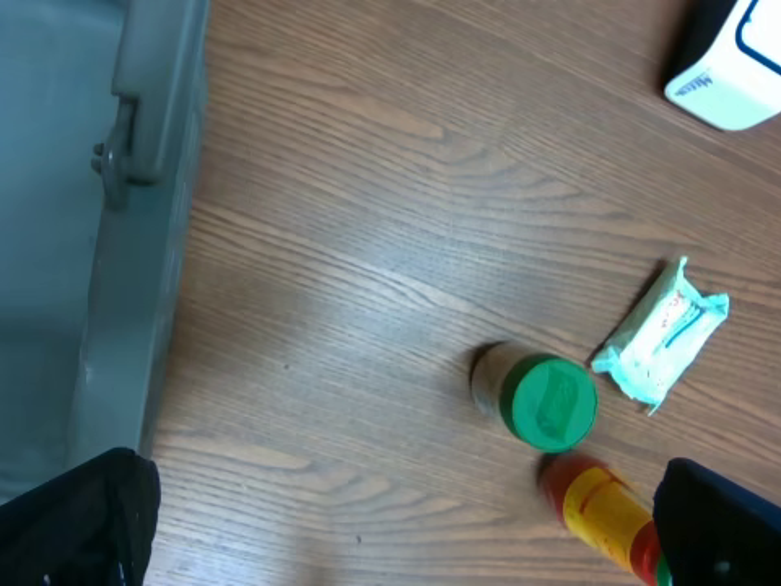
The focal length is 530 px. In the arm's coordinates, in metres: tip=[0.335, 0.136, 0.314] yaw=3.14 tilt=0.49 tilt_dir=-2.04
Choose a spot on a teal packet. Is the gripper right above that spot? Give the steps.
Teal packet: pixel (651, 349)
Where the gripper would land: (304, 327)
Gap right in the image ~ 0.284 m
Gap up in the image ~ -0.020 m
Image right, in the arm's axes = (cos(yaw), sin(yaw)) = (cos(3.14), sin(3.14)) = (-1.000, 0.002)
Image up, in the arm's axes = (-sin(yaw), cos(yaw)) = (-0.002, -1.000)
Move = gap right * image right + gap up * image up = 0.284 * (-1.000, 0.002) + (-0.020) * (-0.002, -1.000) = (-0.284, 0.021) m
Goal = tip + move = (0.335, 0.136) + (-0.284, 0.021) = (0.051, 0.157) m
Length of the move = sqrt((-0.284)**2 + 0.021**2) = 0.285 m
Lined up (within 0.02 m)? 0.285 >= 0.02, so no
